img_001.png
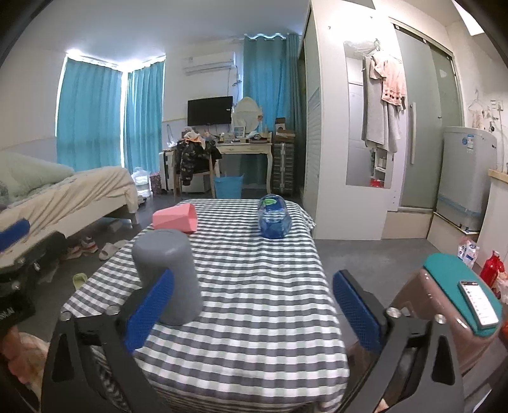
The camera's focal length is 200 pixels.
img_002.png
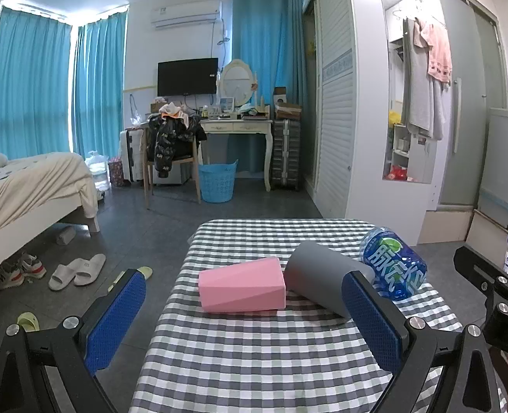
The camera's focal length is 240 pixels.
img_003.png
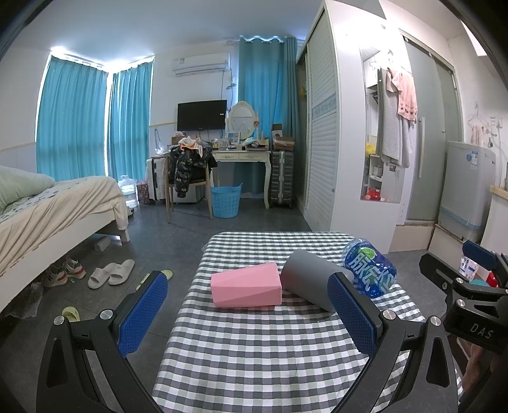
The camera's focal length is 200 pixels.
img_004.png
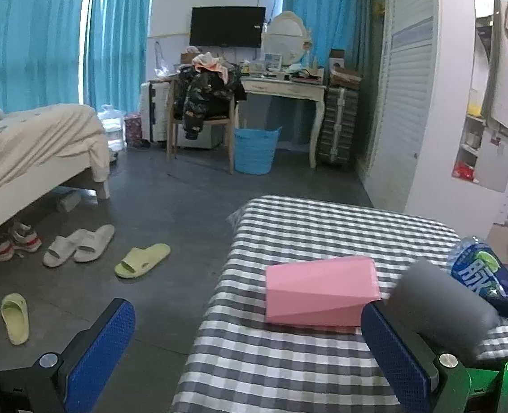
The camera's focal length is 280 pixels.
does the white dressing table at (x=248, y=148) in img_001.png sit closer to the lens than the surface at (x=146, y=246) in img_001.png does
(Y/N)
N

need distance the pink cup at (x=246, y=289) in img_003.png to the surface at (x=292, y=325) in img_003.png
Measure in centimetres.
8 cm

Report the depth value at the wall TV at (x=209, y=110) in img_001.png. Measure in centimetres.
Roughly 258 cm from the viewpoint.

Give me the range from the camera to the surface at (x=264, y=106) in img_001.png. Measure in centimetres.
It's 251 cm away.

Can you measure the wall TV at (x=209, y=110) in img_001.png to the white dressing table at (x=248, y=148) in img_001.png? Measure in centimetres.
Estimated: 95 cm.

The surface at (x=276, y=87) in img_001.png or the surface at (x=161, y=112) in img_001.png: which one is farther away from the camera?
the surface at (x=161, y=112) in img_001.png

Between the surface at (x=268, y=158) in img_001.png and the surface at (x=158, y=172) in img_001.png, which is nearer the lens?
That would be the surface at (x=268, y=158) in img_001.png.

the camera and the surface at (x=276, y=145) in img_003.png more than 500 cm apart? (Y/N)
N

